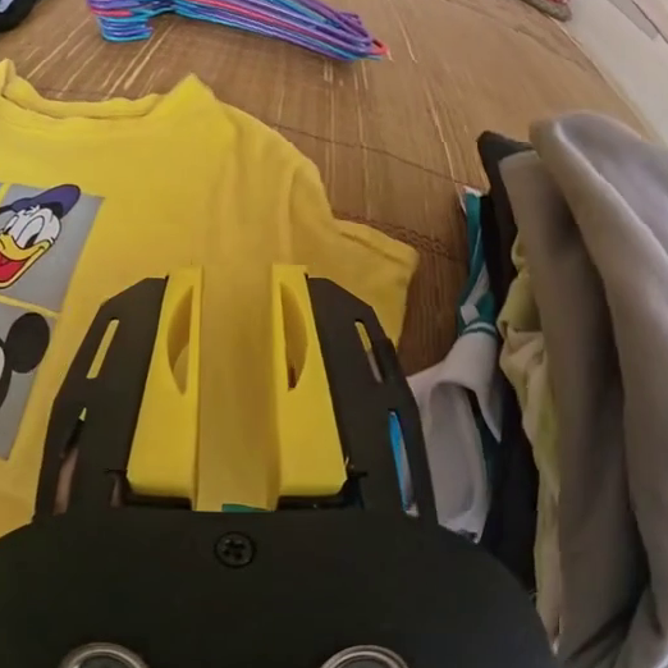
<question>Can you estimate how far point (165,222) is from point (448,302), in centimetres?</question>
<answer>21.9 centimetres</answer>
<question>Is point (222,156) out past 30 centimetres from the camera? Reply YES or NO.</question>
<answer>NO</answer>
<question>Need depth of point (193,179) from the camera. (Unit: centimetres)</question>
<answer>22.2 centimetres</answer>
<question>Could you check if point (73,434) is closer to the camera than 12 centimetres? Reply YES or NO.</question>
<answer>YES</answer>
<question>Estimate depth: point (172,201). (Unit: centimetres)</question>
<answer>21.1 centimetres</answer>
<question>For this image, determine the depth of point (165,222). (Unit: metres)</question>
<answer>0.206 metres</answer>
